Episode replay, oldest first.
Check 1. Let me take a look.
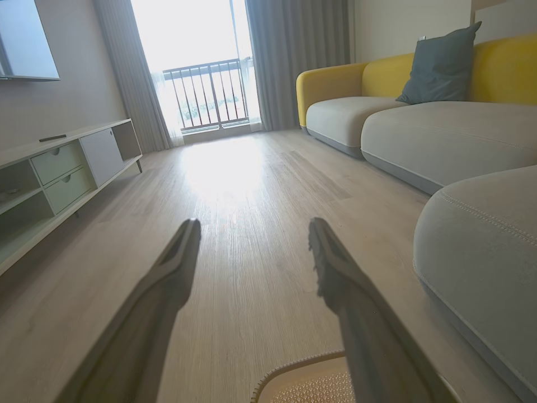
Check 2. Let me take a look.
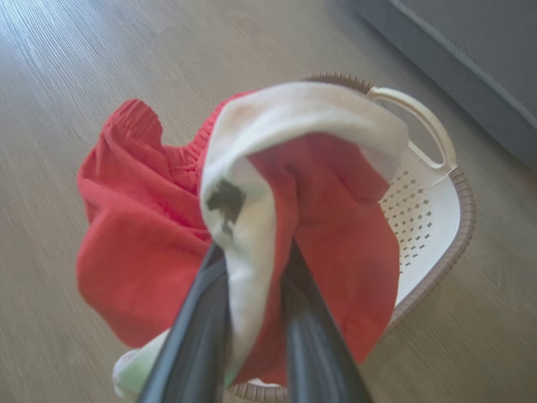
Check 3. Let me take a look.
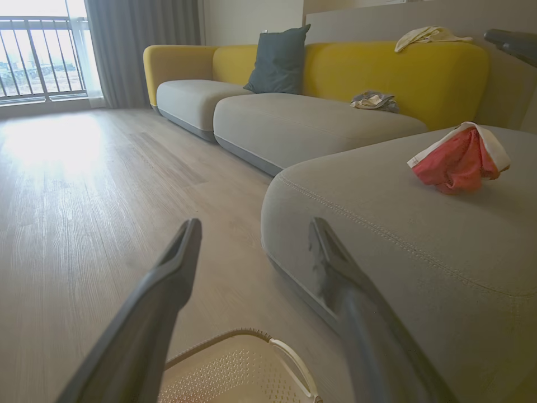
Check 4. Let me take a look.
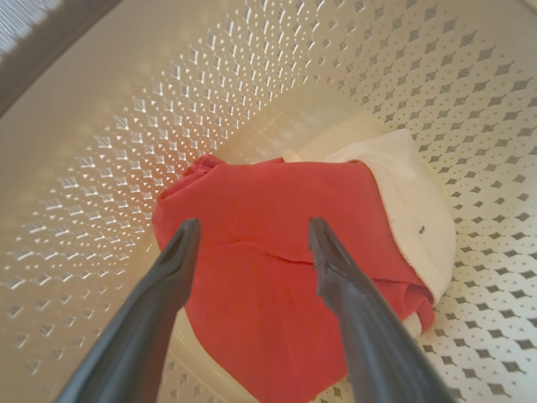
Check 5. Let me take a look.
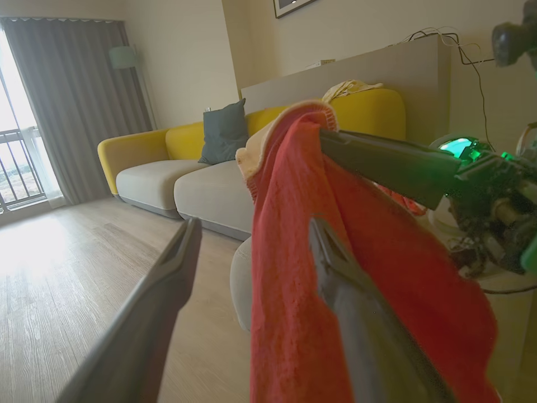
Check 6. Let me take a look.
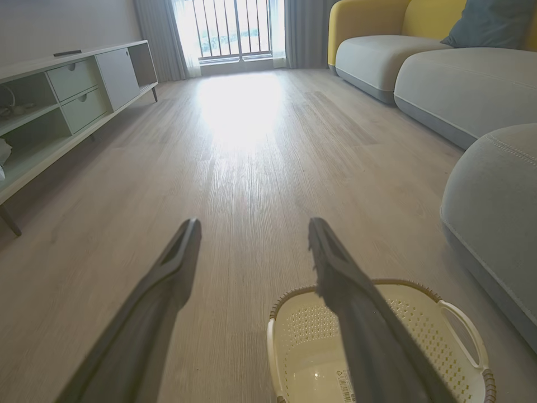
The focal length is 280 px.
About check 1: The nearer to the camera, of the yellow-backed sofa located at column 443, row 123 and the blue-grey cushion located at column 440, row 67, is the yellow-backed sofa.
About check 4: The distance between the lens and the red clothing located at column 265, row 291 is 0.17 metres.
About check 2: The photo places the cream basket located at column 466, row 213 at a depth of 0.26 metres.
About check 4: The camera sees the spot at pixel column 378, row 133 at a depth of 0.22 metres.
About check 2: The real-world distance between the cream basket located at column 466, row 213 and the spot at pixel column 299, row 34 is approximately 0.42 metres.
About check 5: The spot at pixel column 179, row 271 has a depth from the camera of 0.08 metres.
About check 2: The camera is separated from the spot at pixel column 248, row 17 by 0.51 metres.
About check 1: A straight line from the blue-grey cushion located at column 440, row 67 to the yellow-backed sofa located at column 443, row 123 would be 0.69 metres long.
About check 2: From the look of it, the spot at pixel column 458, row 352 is 0.36 metres from the camera.
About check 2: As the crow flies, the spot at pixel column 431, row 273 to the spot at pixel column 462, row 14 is 0.29 metres.
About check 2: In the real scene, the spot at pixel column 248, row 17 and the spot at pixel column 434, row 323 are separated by 0.60 metres, point to point.
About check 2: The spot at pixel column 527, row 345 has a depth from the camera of 0.36 metres.
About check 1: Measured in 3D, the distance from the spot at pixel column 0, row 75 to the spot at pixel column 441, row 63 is 2.44 metres.
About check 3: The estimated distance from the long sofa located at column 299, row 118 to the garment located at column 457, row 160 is 0.77 metres.
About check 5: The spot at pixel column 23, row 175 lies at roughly 2.85 metres from the camera.
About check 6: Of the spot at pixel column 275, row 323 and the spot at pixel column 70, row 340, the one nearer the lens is the spot at pixel column 275, row 323.
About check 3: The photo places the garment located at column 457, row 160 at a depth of 0.48 metres.
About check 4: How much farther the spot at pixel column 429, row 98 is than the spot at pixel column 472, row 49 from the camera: 0.04 metres.
